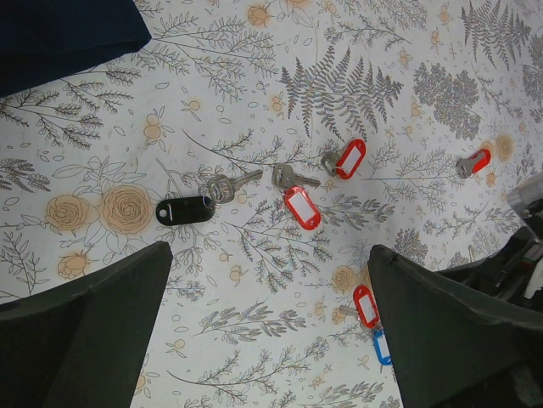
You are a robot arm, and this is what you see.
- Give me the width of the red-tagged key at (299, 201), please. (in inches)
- Looks like 0.9in.
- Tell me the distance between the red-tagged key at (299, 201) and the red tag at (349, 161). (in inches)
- Around 2.9in, point to point.
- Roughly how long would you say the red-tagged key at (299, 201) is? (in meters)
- It comes to about 0.047m.
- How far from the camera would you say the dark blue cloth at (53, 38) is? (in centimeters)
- Maybe 21.5cm.
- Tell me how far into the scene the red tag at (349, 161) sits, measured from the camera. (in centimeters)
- I'd estimate 34.2cm.
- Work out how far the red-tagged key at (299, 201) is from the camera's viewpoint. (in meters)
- Looks like 0.318m.
